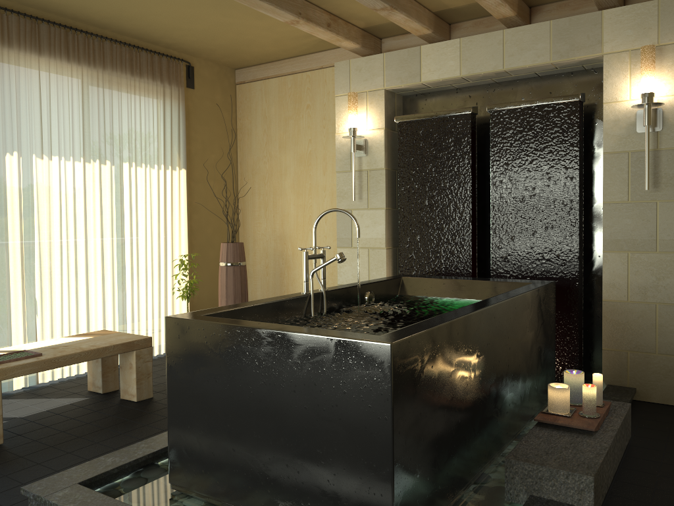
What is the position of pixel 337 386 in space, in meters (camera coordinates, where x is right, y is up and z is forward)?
(0.00, -0.48, 1.95)

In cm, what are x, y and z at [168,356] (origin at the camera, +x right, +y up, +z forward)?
(-70, -47, 242)

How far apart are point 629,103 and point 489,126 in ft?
3.38

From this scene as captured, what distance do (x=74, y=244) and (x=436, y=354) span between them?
323 cm

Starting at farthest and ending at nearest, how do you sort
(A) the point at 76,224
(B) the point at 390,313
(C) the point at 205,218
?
(C) the point at 205,218, (A) the point at 76,224, (B) the point at 390,313

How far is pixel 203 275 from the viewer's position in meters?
5.46

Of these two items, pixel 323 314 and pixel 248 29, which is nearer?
pixel 323 314

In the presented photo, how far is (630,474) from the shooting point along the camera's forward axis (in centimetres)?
258

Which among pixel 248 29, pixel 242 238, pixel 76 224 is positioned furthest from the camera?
pixel 242 238

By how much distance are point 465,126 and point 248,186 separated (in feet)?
7.89

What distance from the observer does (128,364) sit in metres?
3.75

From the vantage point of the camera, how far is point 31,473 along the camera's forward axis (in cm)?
268

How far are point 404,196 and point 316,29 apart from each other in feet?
4.52

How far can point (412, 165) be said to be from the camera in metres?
4.42

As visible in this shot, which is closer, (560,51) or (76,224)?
(560,51)

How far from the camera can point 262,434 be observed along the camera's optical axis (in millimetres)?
2149

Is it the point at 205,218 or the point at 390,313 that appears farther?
the point at 205,218

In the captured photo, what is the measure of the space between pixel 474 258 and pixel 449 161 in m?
0.73

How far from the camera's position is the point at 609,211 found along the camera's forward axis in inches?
144

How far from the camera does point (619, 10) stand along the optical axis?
3587 millimetres

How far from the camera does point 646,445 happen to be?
291cm

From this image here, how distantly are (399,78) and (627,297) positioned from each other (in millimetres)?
2224

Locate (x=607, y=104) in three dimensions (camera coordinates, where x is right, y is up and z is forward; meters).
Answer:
(1.69, 0.87, 3.64)
